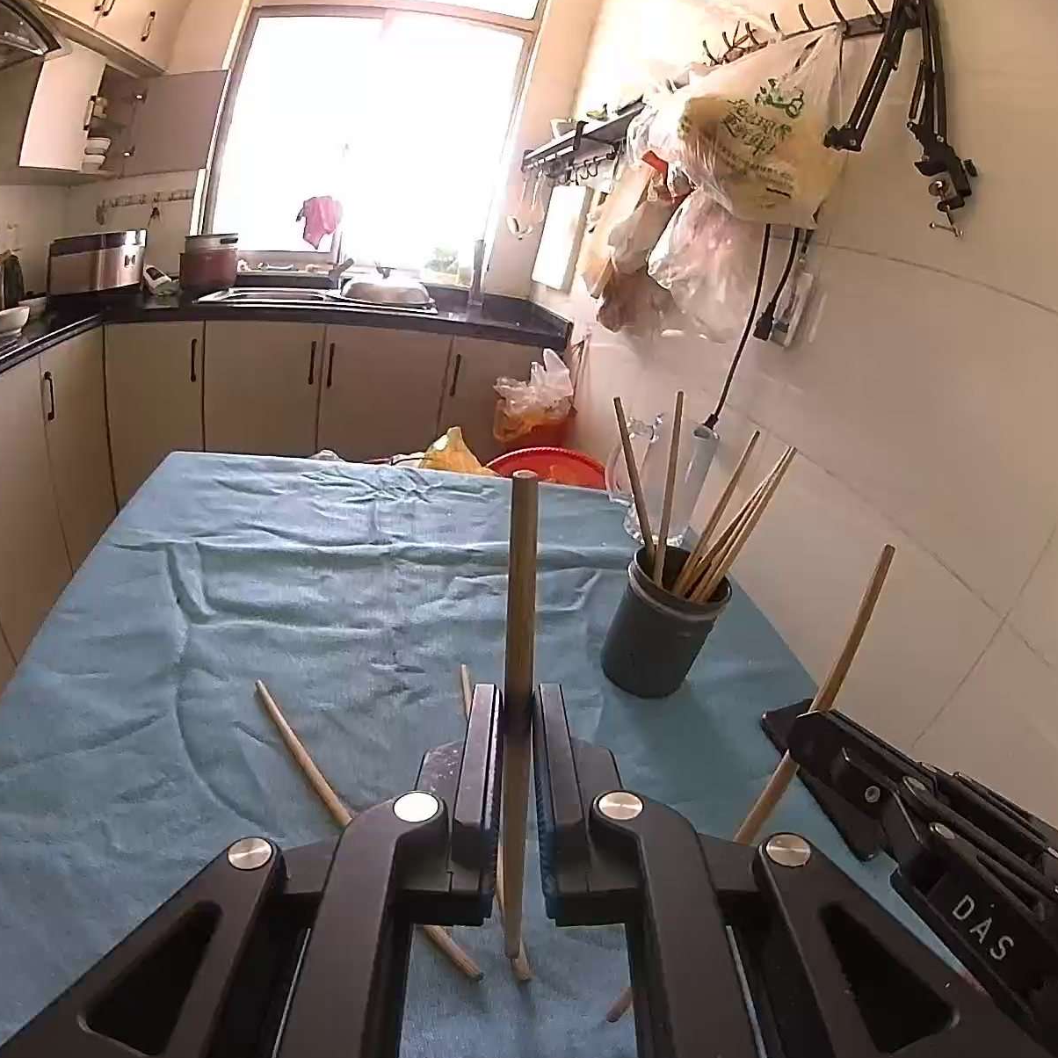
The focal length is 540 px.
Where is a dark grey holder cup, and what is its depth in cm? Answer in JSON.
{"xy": [655, 634], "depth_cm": 39.2}
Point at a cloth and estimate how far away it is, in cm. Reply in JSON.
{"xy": [128, 753], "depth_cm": 25.8}
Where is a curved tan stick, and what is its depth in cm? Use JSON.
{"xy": [329, 797], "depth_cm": 28.0}
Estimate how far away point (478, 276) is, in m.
1.789
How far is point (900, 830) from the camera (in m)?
0.101
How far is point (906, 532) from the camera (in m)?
0.493
